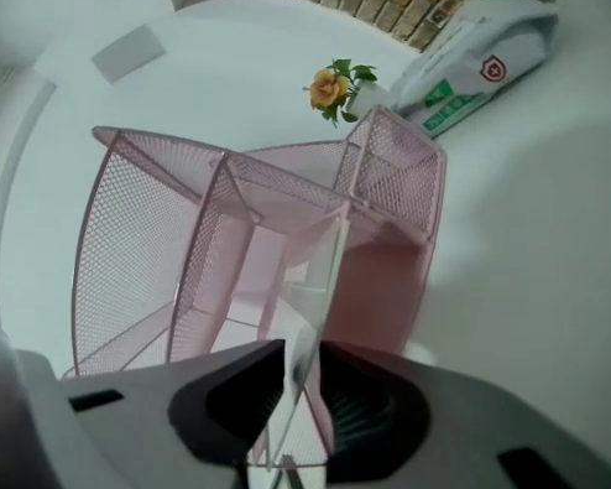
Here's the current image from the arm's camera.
depth of point [250, 141]:
45 cm
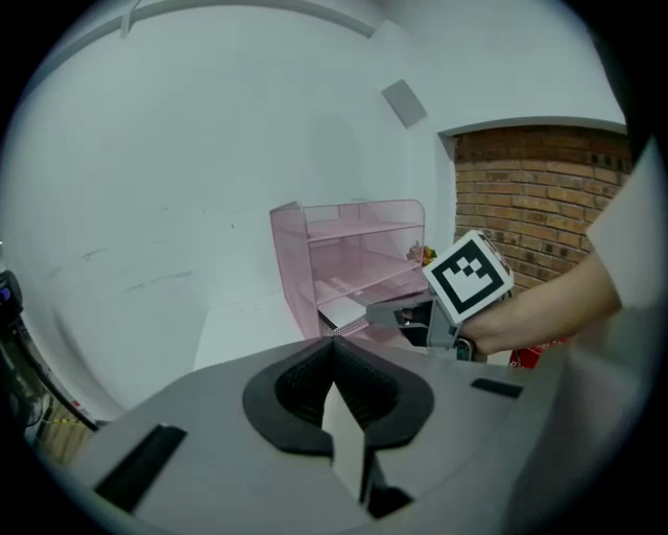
depth of point [389, 208]:
33 cm
